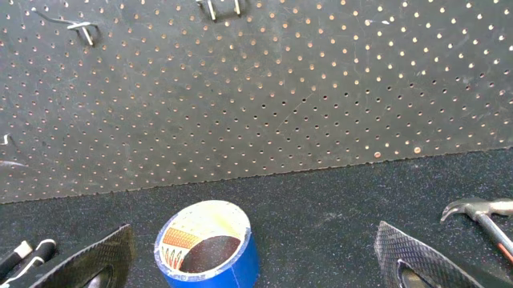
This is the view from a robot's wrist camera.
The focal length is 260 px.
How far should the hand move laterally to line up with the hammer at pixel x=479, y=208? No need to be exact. Approximately 0.22 m to the right.
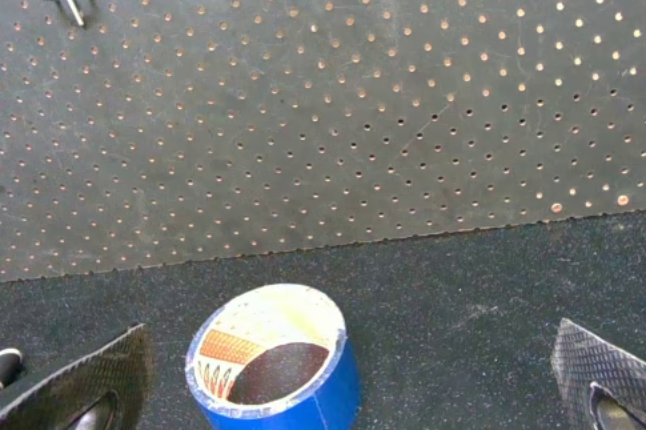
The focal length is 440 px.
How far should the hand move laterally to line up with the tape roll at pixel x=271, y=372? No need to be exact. Approximately 0.05 m to the left.
